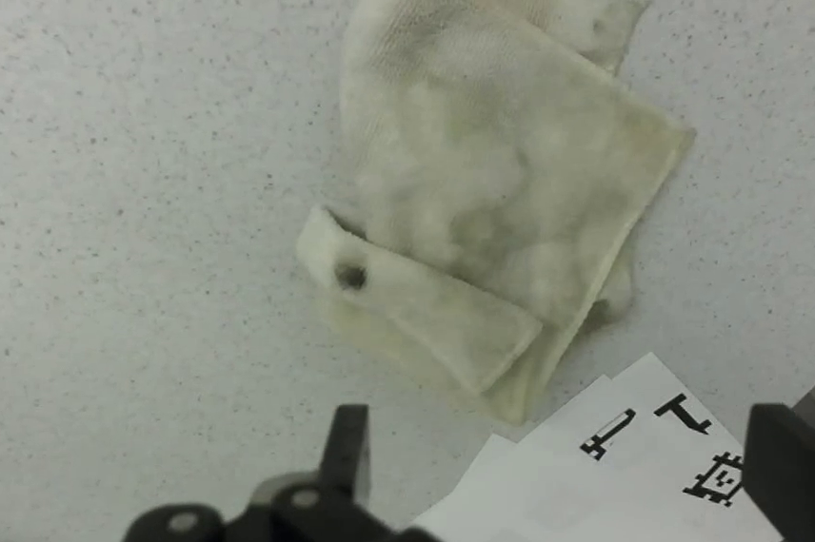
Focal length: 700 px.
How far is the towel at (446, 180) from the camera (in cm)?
33.0
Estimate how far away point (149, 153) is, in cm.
31.5
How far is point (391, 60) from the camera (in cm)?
29.0
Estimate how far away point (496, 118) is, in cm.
30.4
